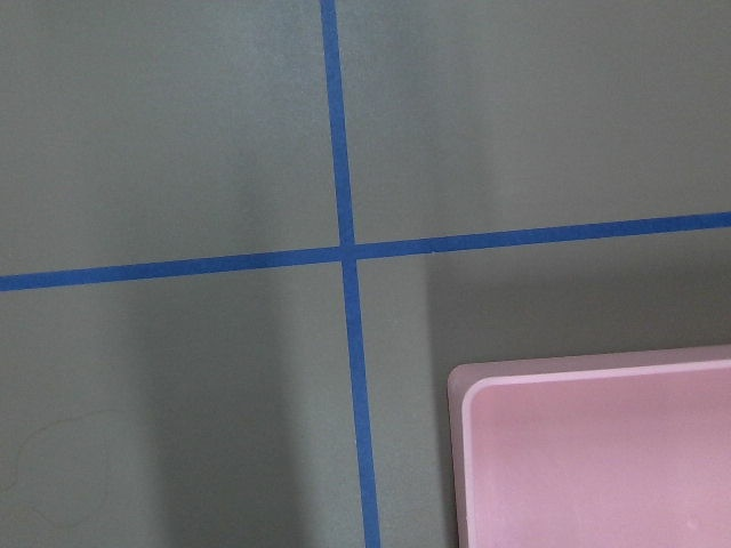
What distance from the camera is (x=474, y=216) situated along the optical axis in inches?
13.87

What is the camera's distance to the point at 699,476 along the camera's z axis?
0.34 m

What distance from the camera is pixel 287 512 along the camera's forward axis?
345mm

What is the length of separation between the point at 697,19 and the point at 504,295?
230mm

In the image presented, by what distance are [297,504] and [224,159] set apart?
0.763 feet

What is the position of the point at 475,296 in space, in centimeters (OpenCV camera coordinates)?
(7.2, 1.6, 35.1)

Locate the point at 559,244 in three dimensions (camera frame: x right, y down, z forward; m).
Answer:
(0.128, -0.018, 0.352)

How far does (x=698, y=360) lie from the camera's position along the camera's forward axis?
25.7cm

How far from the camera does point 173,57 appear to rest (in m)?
0.35

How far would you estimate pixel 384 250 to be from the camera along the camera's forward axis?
1.152ft

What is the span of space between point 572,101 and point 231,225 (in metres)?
0.24

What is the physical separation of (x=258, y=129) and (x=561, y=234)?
214mm

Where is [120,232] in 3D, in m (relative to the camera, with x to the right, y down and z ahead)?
(-0.163, -0.027, 0.350)

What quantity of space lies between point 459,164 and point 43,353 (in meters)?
0.30

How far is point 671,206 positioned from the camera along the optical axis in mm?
353

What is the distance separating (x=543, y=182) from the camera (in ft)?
1.16

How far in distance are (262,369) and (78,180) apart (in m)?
0.17

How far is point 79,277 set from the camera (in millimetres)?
349
